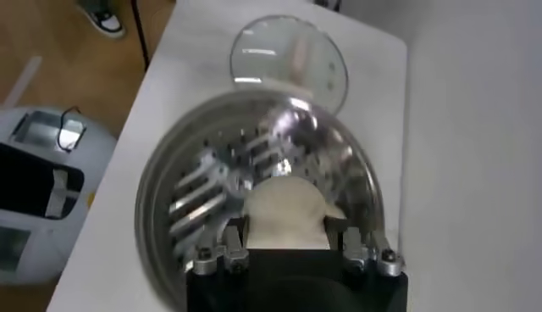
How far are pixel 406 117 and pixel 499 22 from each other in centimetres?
25.3

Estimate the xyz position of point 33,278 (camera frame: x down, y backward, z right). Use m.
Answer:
(0.367, -0.861, -0.743)

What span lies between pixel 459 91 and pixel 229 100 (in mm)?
483

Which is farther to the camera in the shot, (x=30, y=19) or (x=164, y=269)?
(x=30, y=19)

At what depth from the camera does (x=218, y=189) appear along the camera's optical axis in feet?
1.252

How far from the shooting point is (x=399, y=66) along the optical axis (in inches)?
29.38

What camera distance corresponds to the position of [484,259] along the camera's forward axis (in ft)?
1.386

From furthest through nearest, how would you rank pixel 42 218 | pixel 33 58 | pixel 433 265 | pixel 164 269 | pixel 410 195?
pixel 33 58
pixel 42 218
pixel 410 195
pixel 433 265
pixel 164 269

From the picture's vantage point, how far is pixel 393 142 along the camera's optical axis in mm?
670

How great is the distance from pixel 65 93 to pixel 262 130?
121.2 centimetres

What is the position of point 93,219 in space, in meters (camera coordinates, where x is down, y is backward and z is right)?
(0.101, -0.472, -0.306)

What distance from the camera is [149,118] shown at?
0.546 m

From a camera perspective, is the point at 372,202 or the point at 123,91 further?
the point at 123,91

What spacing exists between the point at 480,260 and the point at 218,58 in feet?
2.011

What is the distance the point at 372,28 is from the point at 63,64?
1.298m

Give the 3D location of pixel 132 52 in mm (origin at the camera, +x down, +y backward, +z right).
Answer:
(-506, -1331, -676)

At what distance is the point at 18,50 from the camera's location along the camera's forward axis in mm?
1211

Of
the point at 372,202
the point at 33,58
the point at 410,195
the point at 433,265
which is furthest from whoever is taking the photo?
the point at 33,58

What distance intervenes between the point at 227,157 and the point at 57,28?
1411mm

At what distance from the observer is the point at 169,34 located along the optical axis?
0.612m

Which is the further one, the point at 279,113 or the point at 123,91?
the point at 123,91

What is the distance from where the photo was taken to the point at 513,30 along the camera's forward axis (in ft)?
1.582

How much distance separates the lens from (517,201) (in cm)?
40.0
